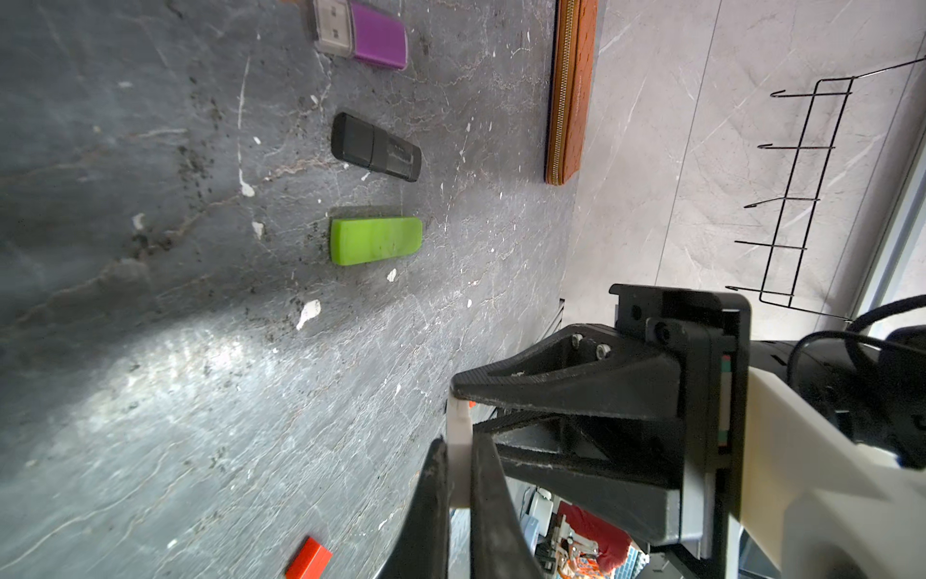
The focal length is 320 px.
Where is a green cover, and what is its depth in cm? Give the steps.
Pixel: (364, 240)
Opposite edges: (375, 219), (377, 260)
Span in the image = √((377 − 375)² + (260 − 219)²) = 41 px
Real span ≈ 1.8 cm
Distance = focal length × real span ÷ span in the image = 320 × 1.8 ÷ 41 = 14.0 cm
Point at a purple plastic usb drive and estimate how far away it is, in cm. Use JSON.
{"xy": [355, 31], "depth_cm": 11.9}
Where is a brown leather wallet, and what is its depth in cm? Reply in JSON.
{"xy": [570, 83], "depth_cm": 35.3}
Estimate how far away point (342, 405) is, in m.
0.161
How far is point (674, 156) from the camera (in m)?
0.622
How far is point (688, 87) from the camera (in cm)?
59.2
